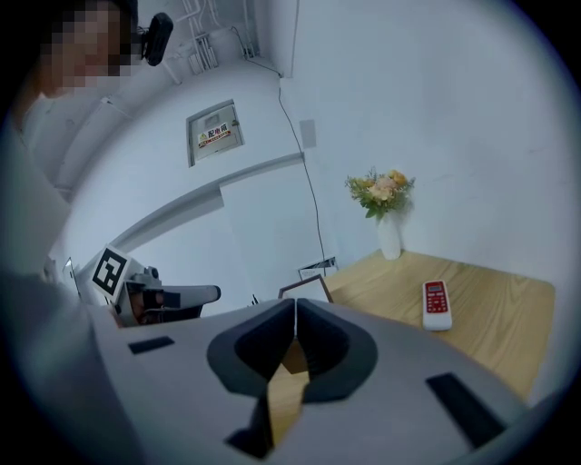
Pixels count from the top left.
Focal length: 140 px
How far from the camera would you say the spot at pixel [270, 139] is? Roughly 87.4 centimeters.
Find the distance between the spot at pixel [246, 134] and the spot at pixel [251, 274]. ~102.3 centimeters
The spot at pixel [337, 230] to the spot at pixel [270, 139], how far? The distance is about 81.3 centimeters.
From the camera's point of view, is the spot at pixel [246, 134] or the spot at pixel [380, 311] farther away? That's the spot at pixel [246, 134].
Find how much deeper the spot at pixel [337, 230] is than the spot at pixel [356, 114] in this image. I'd say 52.8 centimeters.
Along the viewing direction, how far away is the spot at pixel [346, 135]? Roughly 53.9 centimeters from the viewpoint.
